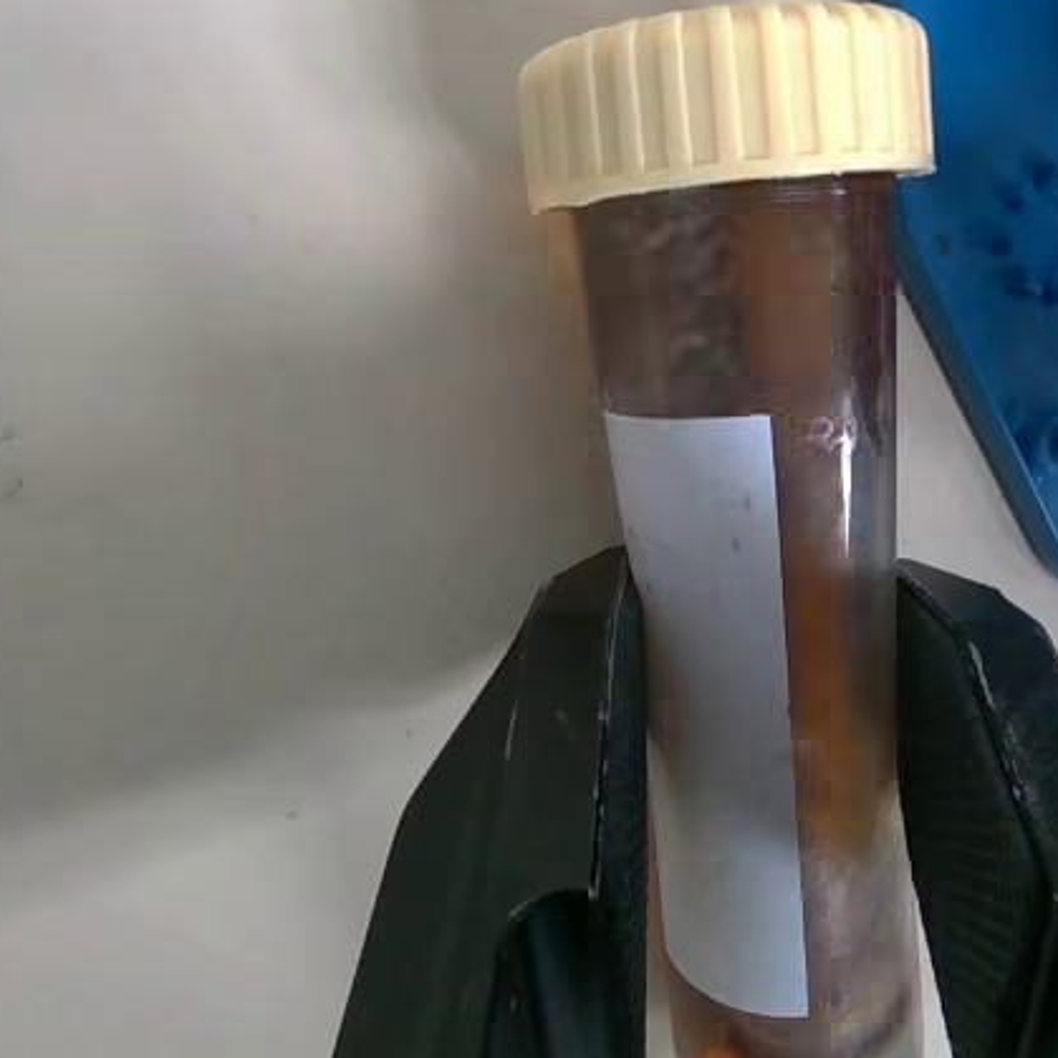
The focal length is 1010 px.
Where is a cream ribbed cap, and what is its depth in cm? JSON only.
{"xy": [723, 99], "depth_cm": 7.1}
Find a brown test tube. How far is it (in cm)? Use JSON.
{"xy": [748, 647], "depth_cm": 8.2}
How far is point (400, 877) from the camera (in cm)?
6.1
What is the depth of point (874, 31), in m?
0.073
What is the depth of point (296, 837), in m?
0.102
